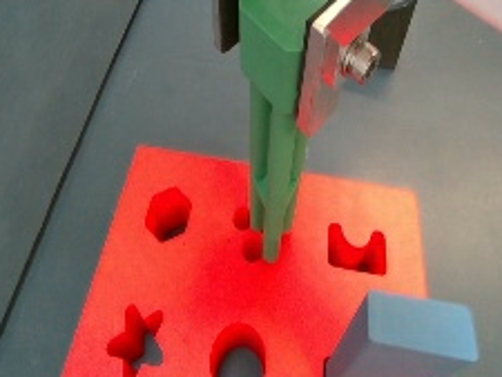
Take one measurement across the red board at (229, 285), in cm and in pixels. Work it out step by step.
Actual span ≈ 23.1 cm
Edges: (92, 285), (425, 285)
Apparent span = 425 - 92 = 333 px
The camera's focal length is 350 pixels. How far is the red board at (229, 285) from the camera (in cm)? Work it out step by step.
Depth = focal length · actual span / apparent span = 350 · 23.1 / 333 = 24.3 cm
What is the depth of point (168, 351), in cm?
22.2
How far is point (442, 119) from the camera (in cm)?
37.0
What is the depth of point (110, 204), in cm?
32.8
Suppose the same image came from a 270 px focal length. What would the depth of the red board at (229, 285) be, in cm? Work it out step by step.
Depth = focal length · actual span / apparent span = 270 · 23.1 / 333 = 18.7 cm
